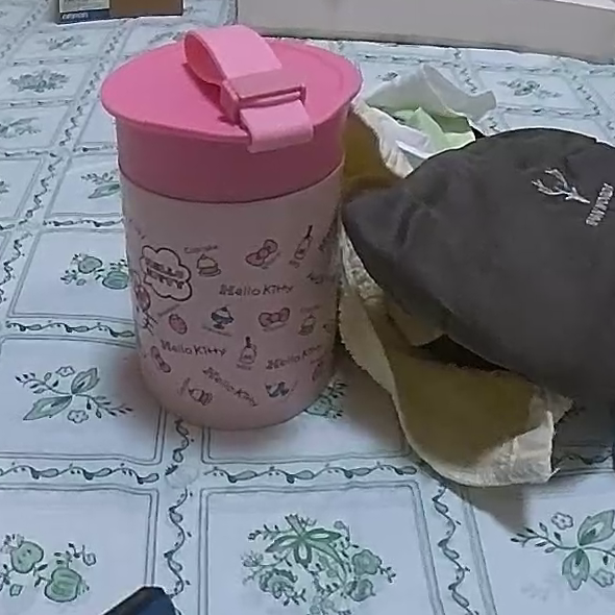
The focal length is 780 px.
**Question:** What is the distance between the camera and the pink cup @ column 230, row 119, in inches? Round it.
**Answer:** 9 in.

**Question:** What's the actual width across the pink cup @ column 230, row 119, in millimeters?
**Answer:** 77 mm.

